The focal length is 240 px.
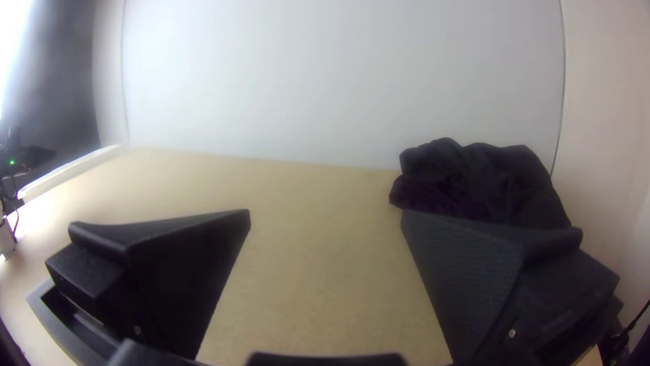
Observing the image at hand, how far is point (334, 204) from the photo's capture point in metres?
0.420

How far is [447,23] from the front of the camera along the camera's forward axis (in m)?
0.464

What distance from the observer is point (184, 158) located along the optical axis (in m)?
0.654

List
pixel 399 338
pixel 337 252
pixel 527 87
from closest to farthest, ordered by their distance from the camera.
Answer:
1. pixel 399 338
2. pixel 337 252
3. pixel 527 87

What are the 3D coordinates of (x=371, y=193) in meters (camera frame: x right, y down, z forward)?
(0.087, 0.021, 0.454)

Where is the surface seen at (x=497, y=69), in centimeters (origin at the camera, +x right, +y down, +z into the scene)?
(46.1, -28.7, 47.2)

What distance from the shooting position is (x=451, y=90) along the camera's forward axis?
53.5 cm

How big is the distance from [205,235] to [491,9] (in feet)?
2.453

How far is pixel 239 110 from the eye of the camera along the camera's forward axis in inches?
28.74

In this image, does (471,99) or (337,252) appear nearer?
(337,252)

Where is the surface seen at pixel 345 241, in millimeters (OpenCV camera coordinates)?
(27, 81, 327)

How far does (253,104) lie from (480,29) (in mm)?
701

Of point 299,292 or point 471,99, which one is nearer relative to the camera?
point 299,292

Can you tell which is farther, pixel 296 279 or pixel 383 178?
pixel 383 178

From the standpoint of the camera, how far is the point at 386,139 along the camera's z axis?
0.636 meters

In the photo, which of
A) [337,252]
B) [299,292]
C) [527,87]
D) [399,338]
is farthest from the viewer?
[527,87]

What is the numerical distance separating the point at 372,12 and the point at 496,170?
48.8 centimetres

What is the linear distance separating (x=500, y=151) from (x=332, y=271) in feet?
1.060

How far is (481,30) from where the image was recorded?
44.2 centimetres

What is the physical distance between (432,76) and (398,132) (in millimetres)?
177

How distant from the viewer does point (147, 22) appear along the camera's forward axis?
0.707 meters

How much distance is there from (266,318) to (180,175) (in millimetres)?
469

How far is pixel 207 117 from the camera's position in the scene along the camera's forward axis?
2.563ft
